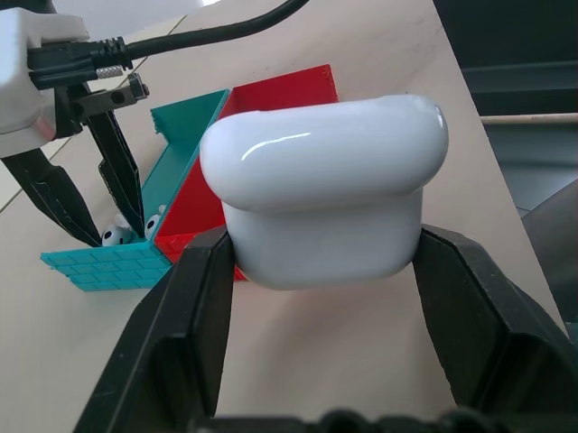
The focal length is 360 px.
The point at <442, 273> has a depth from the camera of 8cm.
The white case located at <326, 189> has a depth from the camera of 7cm.
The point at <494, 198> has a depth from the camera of 15cm.
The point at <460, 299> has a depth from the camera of 7cm.
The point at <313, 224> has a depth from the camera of 8cm.
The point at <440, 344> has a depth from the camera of 8cm.
